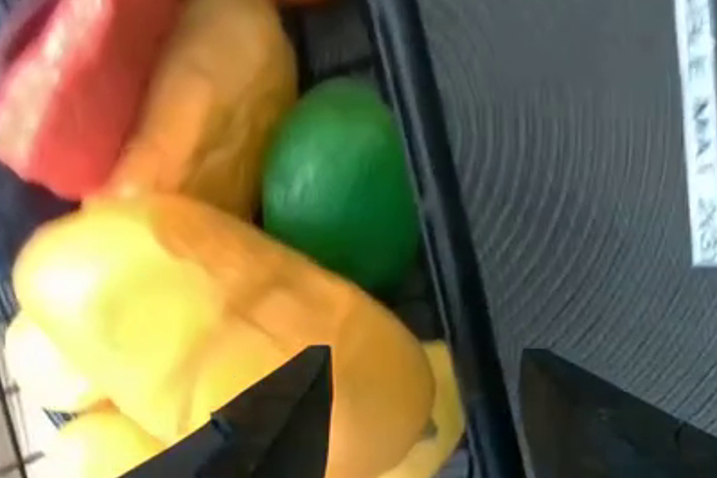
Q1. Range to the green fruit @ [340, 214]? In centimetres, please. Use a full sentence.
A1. Seen from the camera, the green fruit @ [340, 214] lies at a depth of 17.4 cm.

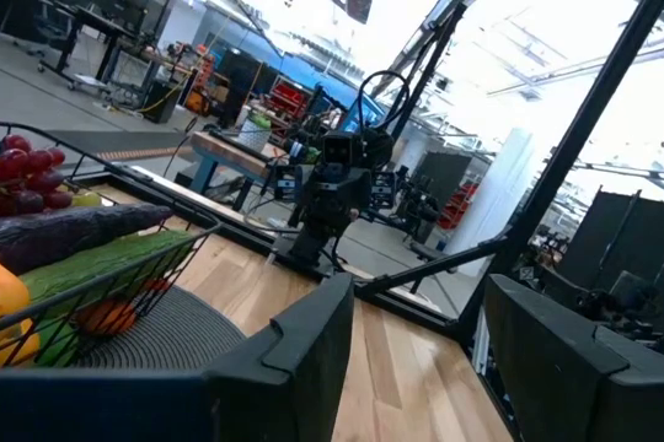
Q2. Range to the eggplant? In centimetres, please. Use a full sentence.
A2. Seen from the camera, the eggplant lies at a depth of 27.6 cm.

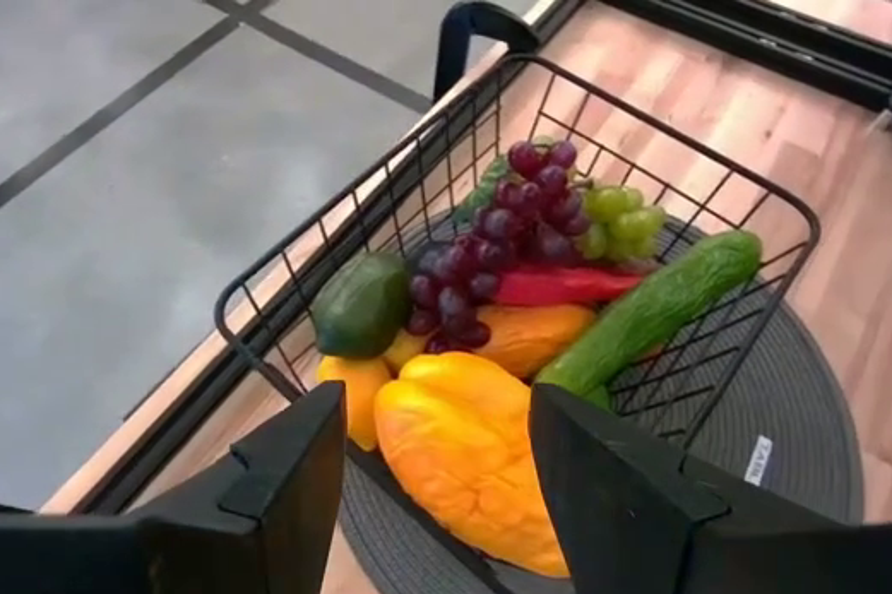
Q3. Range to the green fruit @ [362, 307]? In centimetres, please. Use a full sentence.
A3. Seen from the camera, the green fruit @ [362, 307] lies at a depth of 33.4 cm.

